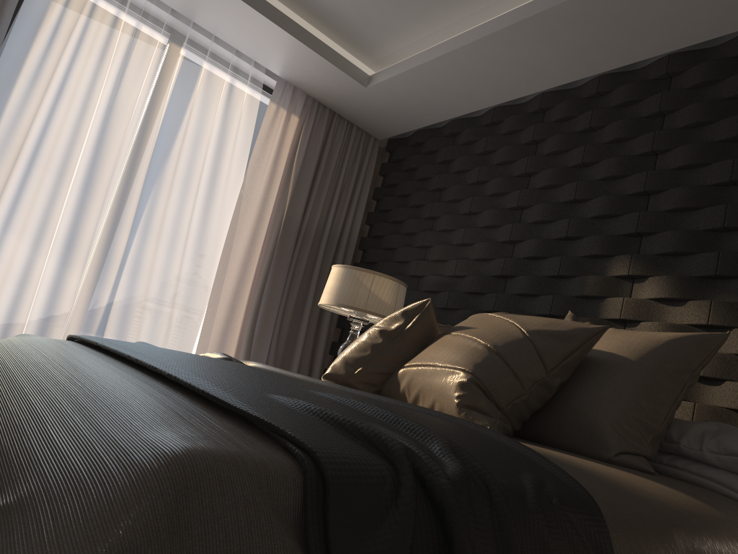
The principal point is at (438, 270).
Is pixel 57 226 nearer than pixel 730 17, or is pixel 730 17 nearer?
pixel 730 17

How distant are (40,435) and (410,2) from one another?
313 cm

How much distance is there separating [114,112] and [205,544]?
350 cm

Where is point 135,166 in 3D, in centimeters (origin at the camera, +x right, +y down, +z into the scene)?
(-174, -60, 365)

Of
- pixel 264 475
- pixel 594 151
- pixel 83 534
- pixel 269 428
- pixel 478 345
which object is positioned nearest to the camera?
pixel 83 534

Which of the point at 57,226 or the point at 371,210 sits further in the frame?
the point at 371,210

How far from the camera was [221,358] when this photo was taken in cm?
202

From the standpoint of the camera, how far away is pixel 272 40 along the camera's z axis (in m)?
3.83

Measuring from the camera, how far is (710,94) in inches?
110

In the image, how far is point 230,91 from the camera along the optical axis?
161 inches

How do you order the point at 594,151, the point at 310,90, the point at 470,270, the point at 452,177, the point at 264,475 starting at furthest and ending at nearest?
the point at 310,90 → the point at 452,177 → the point at 470,270 → the point at 594,151 → the point at 264,475

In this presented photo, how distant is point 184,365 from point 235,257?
2996 millimetres

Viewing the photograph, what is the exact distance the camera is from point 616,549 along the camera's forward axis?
3.53 ft

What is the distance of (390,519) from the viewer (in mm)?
771

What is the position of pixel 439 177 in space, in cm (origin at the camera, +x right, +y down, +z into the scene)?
(0, -62, 417)

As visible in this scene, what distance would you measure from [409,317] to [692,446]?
37.8 inches

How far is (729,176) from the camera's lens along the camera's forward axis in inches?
101

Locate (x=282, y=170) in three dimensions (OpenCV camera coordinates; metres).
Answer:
(-1.06, -0.68, 4.30)

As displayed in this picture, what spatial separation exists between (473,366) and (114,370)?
97 cm

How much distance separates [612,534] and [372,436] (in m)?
0.50

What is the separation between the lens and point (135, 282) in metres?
3.69

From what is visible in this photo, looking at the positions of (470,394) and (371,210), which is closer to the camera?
(470,394)

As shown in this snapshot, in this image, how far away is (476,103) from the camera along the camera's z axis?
397 centimetres
